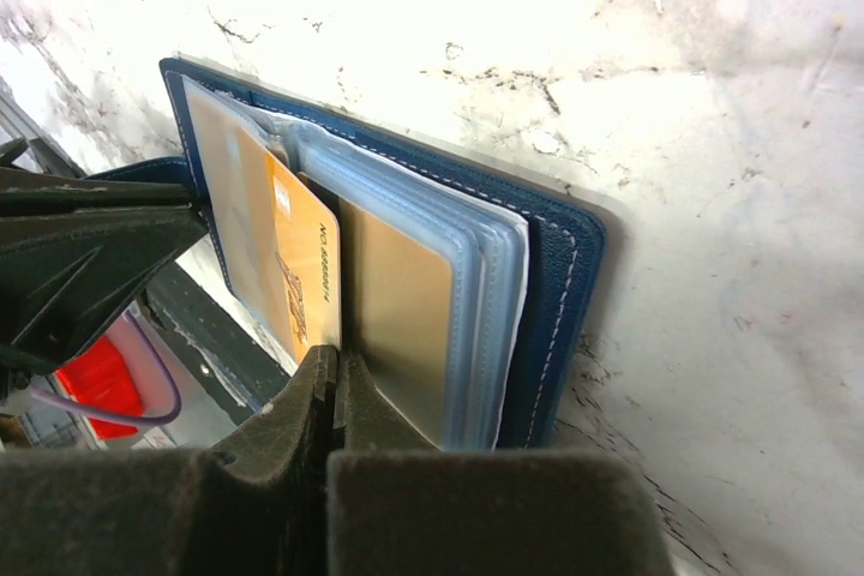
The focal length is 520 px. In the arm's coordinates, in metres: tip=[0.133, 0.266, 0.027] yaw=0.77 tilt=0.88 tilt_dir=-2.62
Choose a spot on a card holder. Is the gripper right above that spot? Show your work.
Card holder: pixel (565, 228)
Spot straight below the gripper: (380, 332)
Gap right in the image ≈ 0.050 m
Gap up in the image ≈ 0.062 m
Image right, in the arm's axes = (cos(yaw), sin(yaw)) = (cos(0.77), sin(0.77)) = (0.718, 0.696)
Image up, in the arm's axes = (-sin(yaw), cos(yaw)) = (-0.696, 0.718)
Move = gap right * image right + gap up * image up = 0.050 * (0.718, 0.696) + 0.062 * (-0.696, 0.718) = (-0.007, 0.079) m
Goal = tip + move = (0.133, 0.266) + (-0.007, 0.079) = (0.126, 0.345) m
Length of the move = sqrt((-0.007)^2 + 0.079^2) = 0.079 m
Lined up (within 0.02 m)? 0.079 >= 0.02, so no
